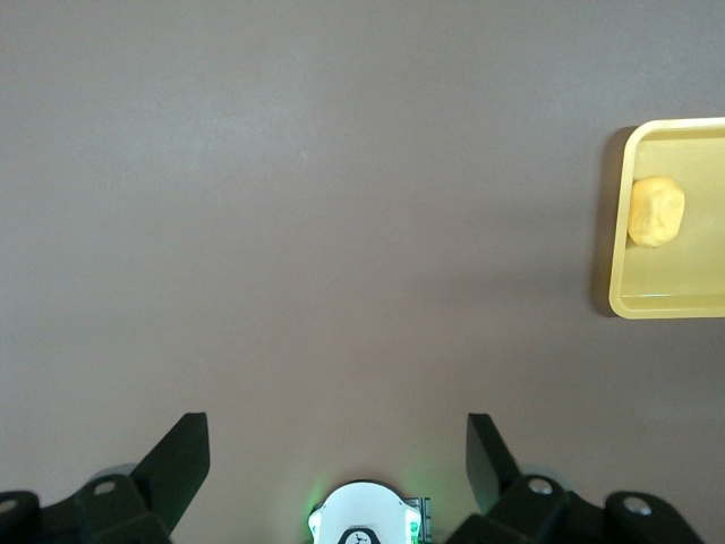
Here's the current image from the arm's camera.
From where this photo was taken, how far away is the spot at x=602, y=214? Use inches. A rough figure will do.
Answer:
23 in
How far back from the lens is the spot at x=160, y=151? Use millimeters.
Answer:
606 mm
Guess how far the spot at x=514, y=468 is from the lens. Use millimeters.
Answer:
117 mm
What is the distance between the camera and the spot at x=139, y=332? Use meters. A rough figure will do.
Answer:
0.68 m
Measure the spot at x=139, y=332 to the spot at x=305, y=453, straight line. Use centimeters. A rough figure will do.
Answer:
32 cm
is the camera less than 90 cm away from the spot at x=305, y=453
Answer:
yes
